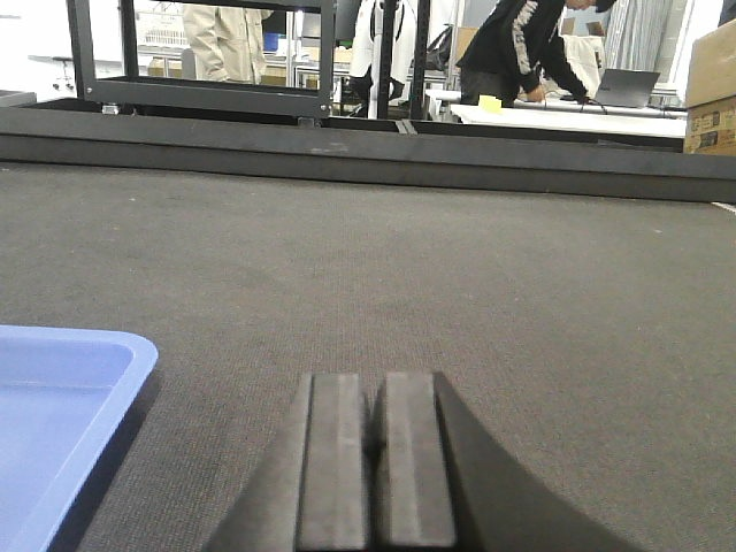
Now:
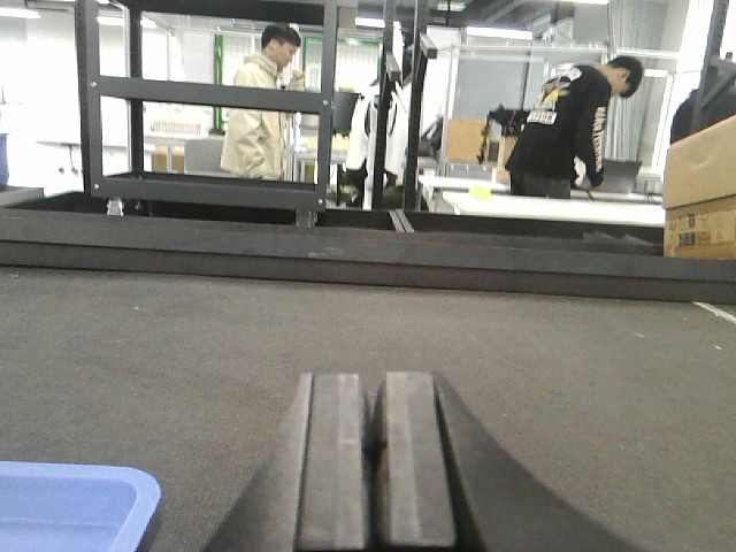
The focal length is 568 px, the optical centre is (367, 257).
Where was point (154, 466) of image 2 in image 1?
[153, 337]
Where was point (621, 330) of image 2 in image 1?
[637, 227]
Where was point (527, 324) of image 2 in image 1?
[539, 221]
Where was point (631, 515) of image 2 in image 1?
[650, 388]
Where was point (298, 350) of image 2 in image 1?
[302, 239]
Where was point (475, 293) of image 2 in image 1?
[485, 193]
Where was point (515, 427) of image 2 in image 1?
[528, 309]
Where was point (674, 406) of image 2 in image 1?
[693, 293]
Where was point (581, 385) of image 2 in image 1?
[596, 274]
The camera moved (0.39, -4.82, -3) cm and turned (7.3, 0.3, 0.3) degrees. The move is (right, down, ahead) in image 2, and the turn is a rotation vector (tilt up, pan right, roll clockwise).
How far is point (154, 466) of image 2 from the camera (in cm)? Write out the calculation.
Match in image 1: (153, 337)
Lens distortion: small
Corrected for the turn = (153, 337) rotated by (-7.3, -0.3, -0.3) degrees = (144, 414)
Shift in y = 414 - 466 = -52 px
Pixels from centre = 414 - 257 = 157 px
Depth = (focal length * move down - pixels from centre * move ahead) / shift = (568 * (-4.82) - 157 * (-3)) / (-52) = (-2737.76 - (-471)) / (-52) = -2266.76 / (-52) = 43.6 cm
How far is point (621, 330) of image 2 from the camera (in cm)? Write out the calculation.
Match in image 1: (637, 227)
Lens distortion: small
Corrected for the turn = (637, 227) rotated by (-7.3, -0.3, -0.3) degrees = (634, 298)
Shift in y = 298 - 330 = -32 px
Pixels from centre = 298 - 257 = 41 px
Depth = (focal length * move down - pixels from centre * move ahead) / shift = (568 * (-4.82) - 41 * (-3)) / (-32) = (-2737.76 - (-123)) / (-32) = -2614.76 / (-32) = 81.7 cm
